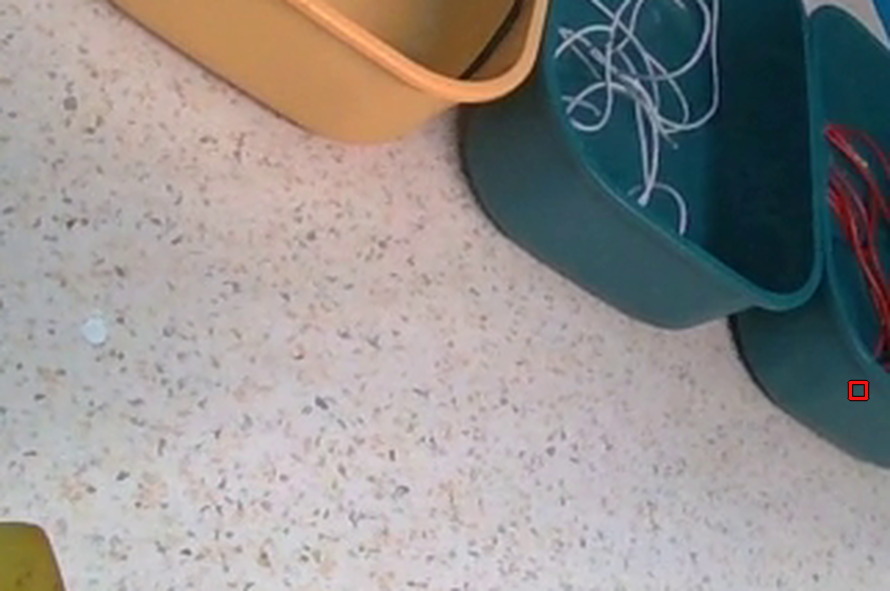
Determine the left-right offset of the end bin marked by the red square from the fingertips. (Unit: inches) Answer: 4.5 inches to the right
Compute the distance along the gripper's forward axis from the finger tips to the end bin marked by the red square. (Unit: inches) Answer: about 12.5 inches
